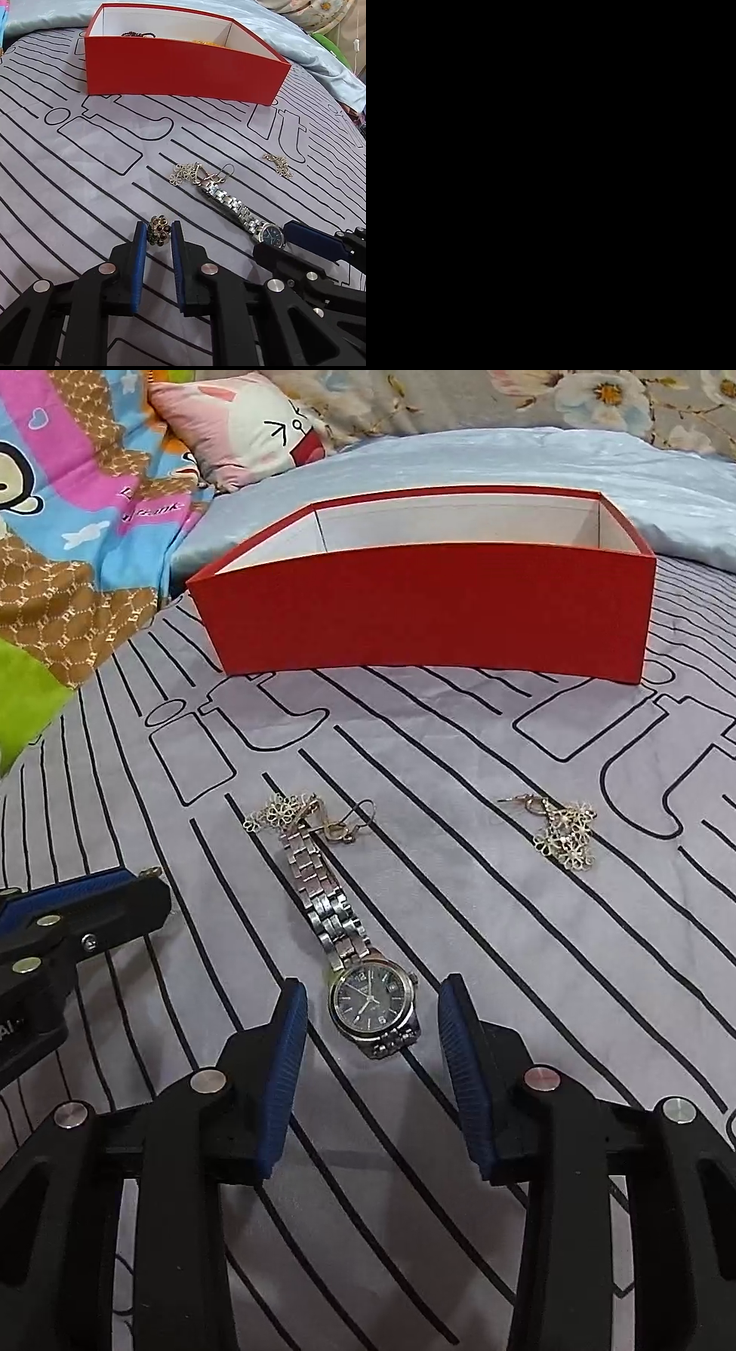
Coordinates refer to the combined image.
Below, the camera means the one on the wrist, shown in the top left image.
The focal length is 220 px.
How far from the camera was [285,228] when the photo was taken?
161 mm

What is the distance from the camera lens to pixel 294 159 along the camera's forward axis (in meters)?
0.217

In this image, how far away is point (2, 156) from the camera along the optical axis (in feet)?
0.438

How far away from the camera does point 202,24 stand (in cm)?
30.0

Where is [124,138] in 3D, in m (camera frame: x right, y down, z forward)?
(-0.049, -0.038, 0.175)

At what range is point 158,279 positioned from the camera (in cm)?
12.4

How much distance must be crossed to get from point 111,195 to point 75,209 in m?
0.028

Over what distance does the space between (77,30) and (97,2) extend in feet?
0.349

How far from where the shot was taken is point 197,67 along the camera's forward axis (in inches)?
7.64

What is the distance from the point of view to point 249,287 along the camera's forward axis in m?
0.076

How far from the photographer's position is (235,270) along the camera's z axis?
14.0cm

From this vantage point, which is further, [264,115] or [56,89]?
[264,115]

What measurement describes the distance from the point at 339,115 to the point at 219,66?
29.8 centimetres

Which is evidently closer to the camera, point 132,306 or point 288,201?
point 132,306

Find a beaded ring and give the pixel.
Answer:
[157,230]

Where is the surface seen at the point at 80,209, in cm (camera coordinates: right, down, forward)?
(-6.9, 1.9, 13.5)

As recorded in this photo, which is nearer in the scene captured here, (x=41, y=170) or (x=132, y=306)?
(x=132, y=306)

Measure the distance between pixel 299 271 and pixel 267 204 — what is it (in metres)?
0.077
